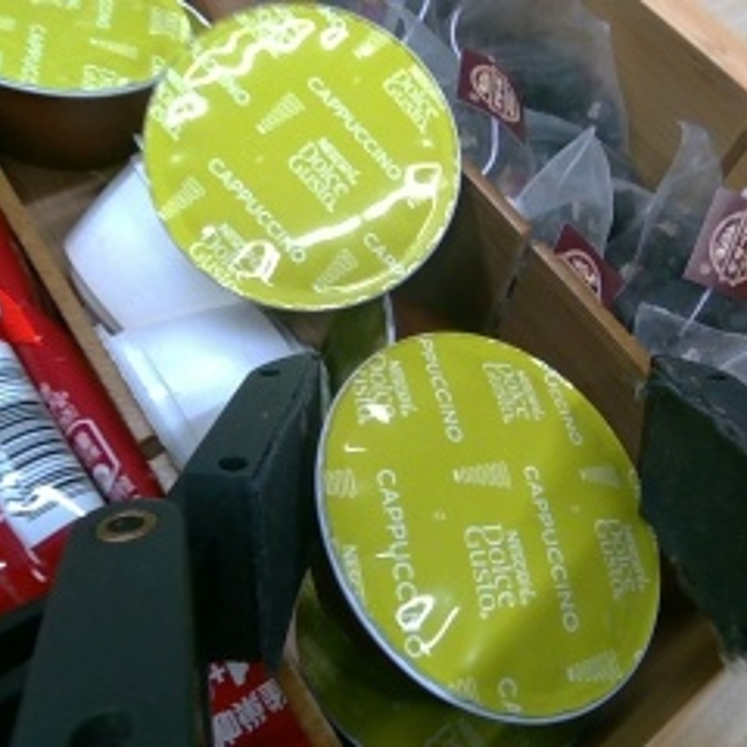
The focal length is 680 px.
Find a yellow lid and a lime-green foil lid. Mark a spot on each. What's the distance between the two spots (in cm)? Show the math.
Yellow lid: pixel (300, 144), depth ≈ 11.4 cm
Lime-green foil lid: pixel (45, 45), depth ≈ 12.9 cm
Offset across the image ≈ 5.8 cm
Depth offset = 12.9 − 11.4 = 1.5 cm
Distance = √(offset across the image² + depth offset²) = √(5.8² + 1.5²) = 6.0 cm
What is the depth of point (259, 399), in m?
0.086
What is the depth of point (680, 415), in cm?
8.6
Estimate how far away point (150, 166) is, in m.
0.111
